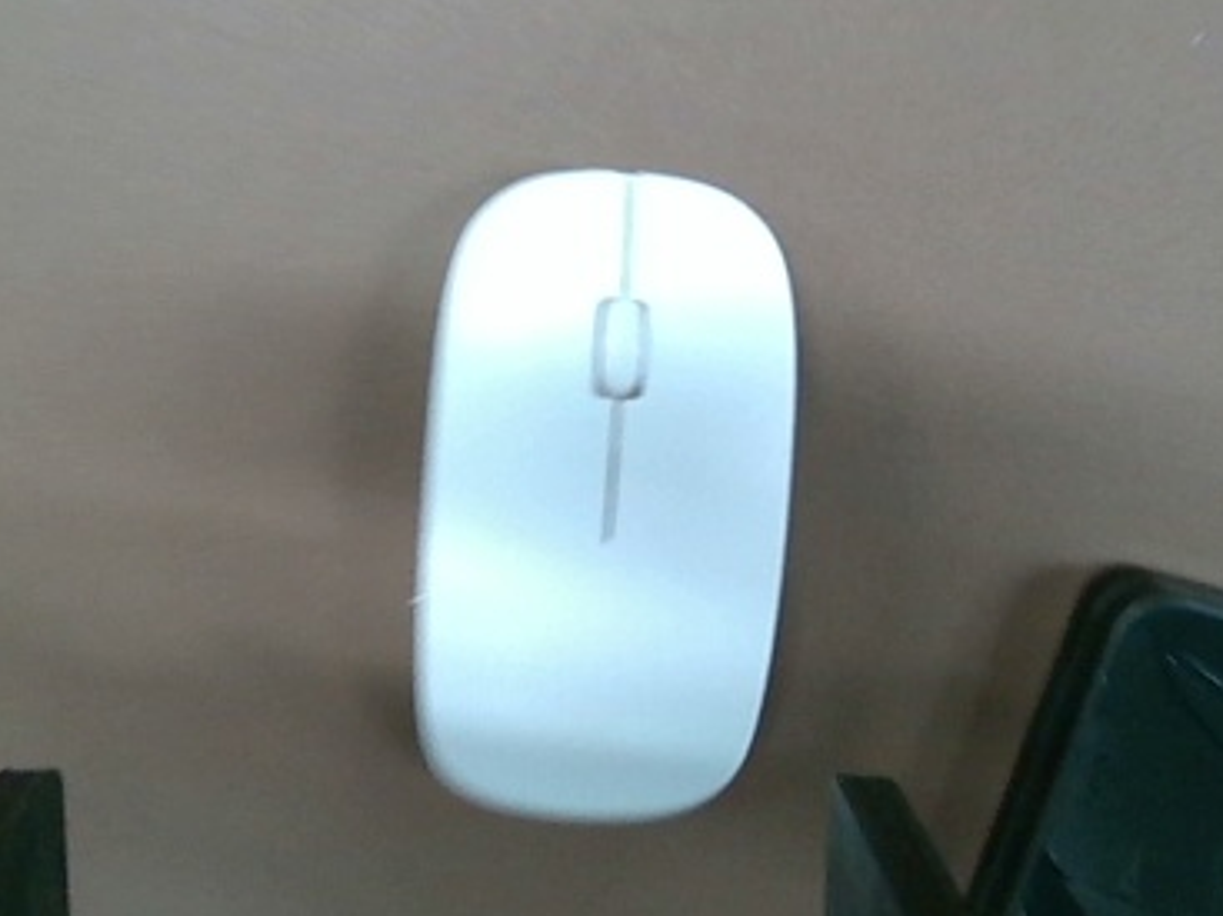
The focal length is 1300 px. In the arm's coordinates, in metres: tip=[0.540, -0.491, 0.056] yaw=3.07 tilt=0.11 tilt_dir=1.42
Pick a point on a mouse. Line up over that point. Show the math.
Mouse: pixel (611, 344)
Going straight down, the gripper lands at: (471, 625)
Gap right in the picture ≈ 0.025 m
Gap up in the picture ≈ 0.048 m
Picture right, in the arm's axes = (cos(yaw), sin(yaw)) = (cos(3.07), sin(3.07)) = (-0.997, 0.072)
Picture up, in the arm's axes = (-sin(yaw), cos(yaw)) = (-0.072, -0.997)
Move = gap right · picture right + gap up · picture up = 0.025 · (-0.997, 0.072) + 0.048 · (-0.072, -0.997) = (-0.028, -0.046) m
Goal = tip + move = (0.540, -0.491) + (-0.028, -0.046) = (0.512, -0.537) m
Distance to move = √((-0.028)² + (-0.046)²) = 0.054 m
Already lined up (within 0.02 m)? 0.054 ≥ 0.02, so no
